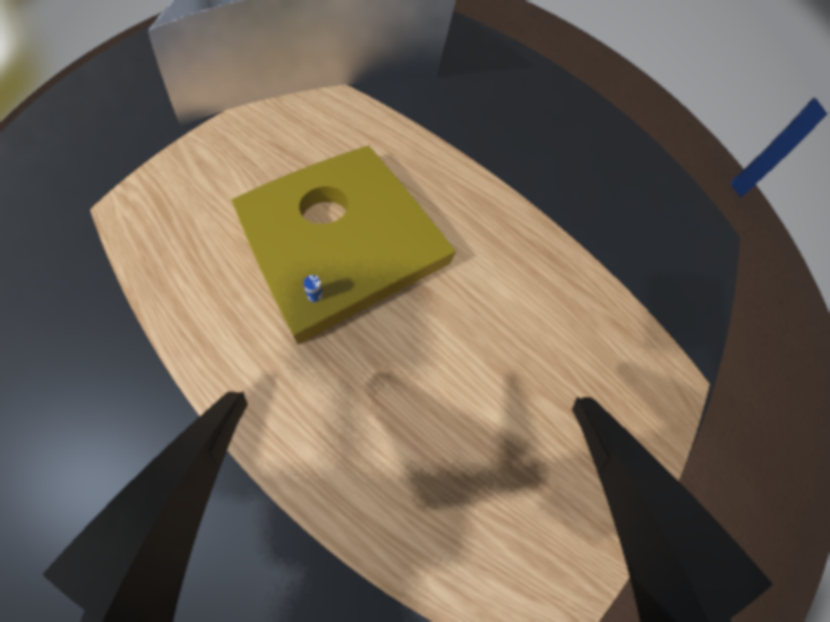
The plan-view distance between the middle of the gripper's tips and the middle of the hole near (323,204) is 4.3 inches.
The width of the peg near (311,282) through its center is 0.3 inches.
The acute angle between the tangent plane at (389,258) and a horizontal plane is 0 deg.
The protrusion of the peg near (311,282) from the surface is 0.5 inches.
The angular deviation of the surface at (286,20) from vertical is 0 deg.
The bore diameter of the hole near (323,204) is 1.0 inches.
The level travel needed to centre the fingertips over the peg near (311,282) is 2.4 inches.
